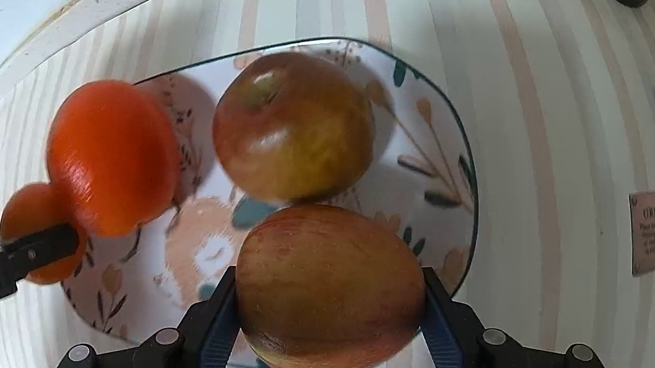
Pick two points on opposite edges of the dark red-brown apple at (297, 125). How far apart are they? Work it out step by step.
Real size ~ 6.1 cm
Endpoints: (213, 131), (372, 121)
Size in pixels = sqrt((372 - 213)**2 + (131 - 121)**2) = 159 px
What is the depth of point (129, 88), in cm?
12.9
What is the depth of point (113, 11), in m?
0.22
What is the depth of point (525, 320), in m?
0.13
